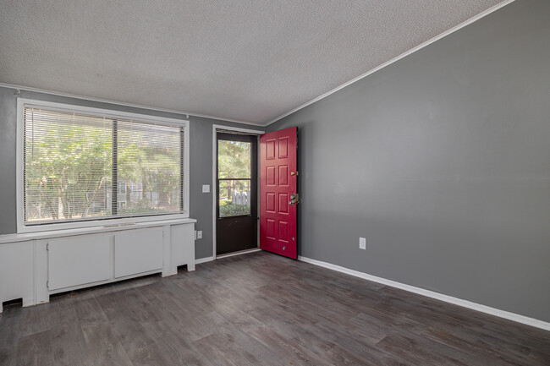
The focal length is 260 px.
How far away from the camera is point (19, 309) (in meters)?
2.62

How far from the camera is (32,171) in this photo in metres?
3.03

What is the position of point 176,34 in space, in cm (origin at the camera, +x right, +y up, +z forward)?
(-84, 127, 221)

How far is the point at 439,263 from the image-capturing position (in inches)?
107

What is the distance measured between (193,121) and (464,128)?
3.61 meters

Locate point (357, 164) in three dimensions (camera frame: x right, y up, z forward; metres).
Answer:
(1.11, 0.25, 3.47)

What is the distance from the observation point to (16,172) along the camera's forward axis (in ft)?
9.62

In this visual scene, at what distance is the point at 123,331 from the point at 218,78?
273 cm

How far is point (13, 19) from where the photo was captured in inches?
76.2

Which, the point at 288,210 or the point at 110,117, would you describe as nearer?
the point at 110,117

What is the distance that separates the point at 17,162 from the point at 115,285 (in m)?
1.80

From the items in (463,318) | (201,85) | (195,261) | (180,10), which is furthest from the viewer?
(195,261)

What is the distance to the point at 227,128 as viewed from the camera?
448cm

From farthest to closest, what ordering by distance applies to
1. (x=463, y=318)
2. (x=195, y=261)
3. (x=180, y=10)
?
(x=195, y=261) → (x=463, y=318) → (x=180, y=10)

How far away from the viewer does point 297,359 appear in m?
1.84

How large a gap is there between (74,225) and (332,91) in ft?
12.7

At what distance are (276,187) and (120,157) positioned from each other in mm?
2382

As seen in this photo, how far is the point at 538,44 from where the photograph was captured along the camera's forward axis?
7.15 ft

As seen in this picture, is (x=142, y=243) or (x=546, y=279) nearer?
(x=546, y=279)

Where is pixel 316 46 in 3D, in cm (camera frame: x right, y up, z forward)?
(42, 136, 257)

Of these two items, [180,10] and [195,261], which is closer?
[180,10]

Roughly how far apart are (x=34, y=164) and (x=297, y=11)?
3365mm

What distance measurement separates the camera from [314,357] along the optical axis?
1853 millimetres
